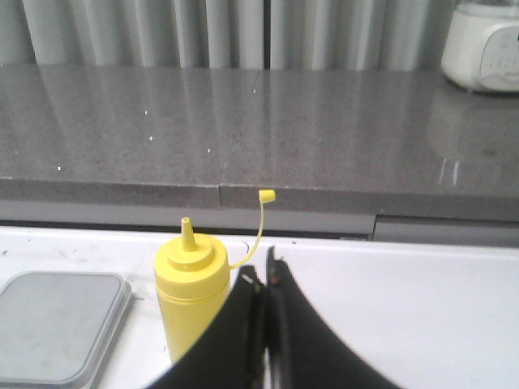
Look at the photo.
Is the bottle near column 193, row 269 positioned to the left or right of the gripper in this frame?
Left

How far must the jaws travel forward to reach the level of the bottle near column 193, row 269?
Approx. 6.6 in

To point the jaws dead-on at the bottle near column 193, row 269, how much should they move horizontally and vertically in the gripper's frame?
Left: 2.1 in, down: 3.9 in

